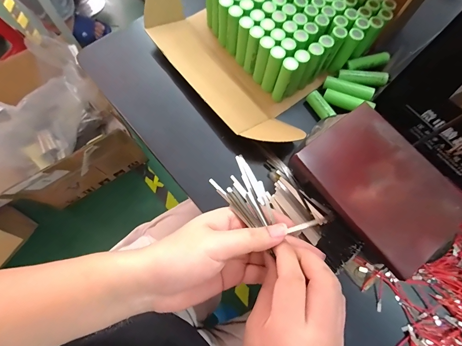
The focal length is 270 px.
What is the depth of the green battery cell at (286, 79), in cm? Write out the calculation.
Opposite edges: (293, 57), (273, 99)
Real size ≈ 5.9 cm
Apparent size = √((293 − 273)² + (99 − 57)²) = 47 px
Depth = focal length × real size / apparent size = 270 × 5.9 / 47 = 33.9 cm
